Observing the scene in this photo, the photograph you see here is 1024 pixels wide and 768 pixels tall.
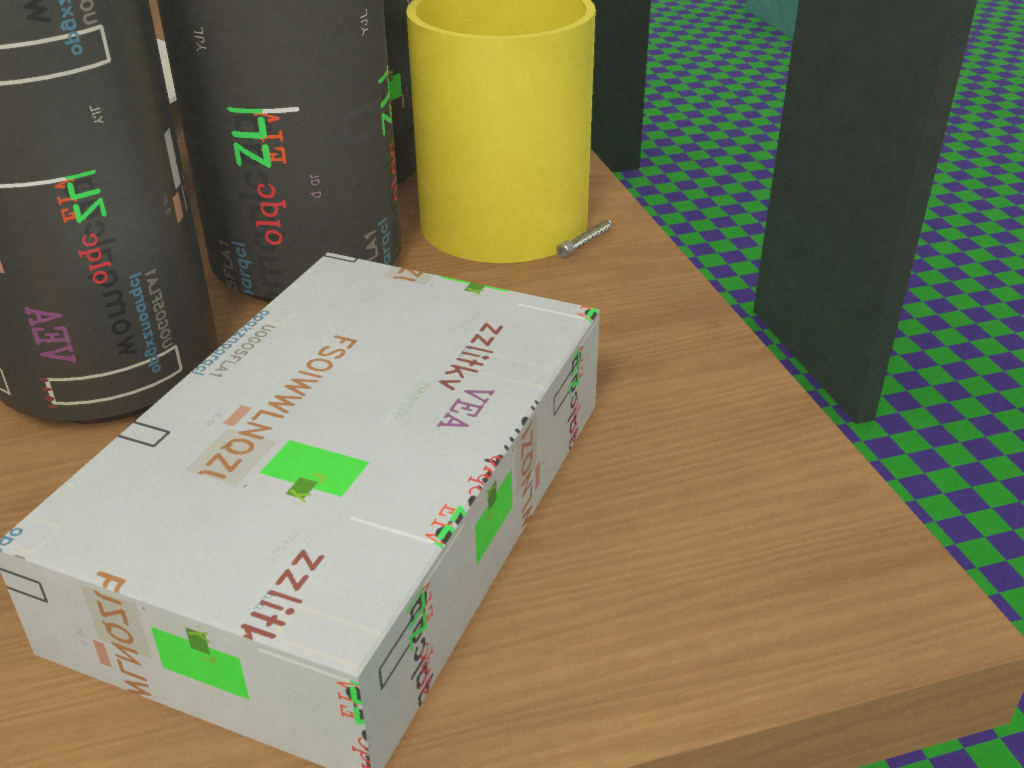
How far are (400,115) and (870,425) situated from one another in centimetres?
154.9

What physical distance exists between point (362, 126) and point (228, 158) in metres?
0.04

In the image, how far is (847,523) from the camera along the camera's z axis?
282 millimetres

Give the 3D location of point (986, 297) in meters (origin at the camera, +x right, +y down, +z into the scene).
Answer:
(0.963, -0.175, 2.152)

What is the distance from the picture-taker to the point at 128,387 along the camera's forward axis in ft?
1.01

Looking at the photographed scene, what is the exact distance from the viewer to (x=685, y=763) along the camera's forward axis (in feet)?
0.76

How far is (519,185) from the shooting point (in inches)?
14.89

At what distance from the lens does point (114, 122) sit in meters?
0.27

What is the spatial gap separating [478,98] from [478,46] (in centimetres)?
1.8

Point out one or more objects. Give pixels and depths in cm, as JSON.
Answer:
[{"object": "bolt", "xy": [581, 239], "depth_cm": 40.1}, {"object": "mug", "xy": [502, 124], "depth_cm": 36.4}]

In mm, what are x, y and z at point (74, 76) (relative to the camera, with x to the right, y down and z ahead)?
(-107, -75, 259)

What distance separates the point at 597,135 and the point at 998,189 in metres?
0.97

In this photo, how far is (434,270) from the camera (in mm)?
392

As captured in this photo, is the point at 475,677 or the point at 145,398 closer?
the point at 475,677

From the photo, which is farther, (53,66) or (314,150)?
(314,150)

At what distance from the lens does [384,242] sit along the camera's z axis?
0.37 m

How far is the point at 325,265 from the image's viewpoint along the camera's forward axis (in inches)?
12.70

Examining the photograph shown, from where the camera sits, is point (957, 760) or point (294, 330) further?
point (957, 760)
